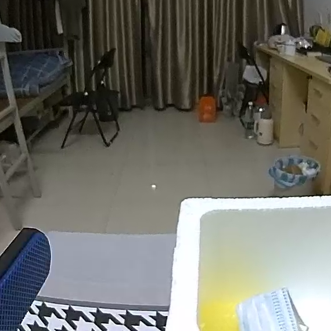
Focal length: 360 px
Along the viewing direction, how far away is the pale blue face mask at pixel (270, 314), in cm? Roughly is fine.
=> Close to 26 centimeters.
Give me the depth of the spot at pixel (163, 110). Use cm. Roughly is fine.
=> That's 382 centimeters.
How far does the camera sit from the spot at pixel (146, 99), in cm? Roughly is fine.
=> Somewhere near 397 centimeters.
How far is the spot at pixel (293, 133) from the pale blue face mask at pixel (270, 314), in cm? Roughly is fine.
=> Roughly 258 centimeters in a straight line.
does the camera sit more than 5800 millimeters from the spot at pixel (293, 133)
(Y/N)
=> N
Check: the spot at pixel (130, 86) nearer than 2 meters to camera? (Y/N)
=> N
